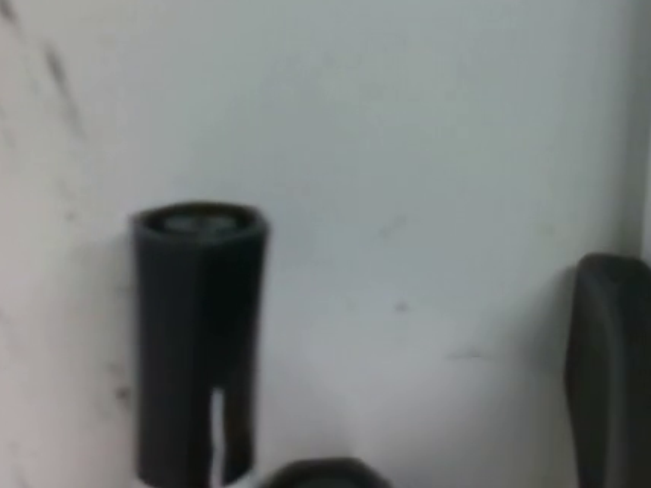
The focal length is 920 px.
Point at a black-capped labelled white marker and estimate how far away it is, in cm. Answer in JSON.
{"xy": [198, 251], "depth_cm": 10.2}
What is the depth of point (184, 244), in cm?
10.2
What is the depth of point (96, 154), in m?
0.110
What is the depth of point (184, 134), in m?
0.110
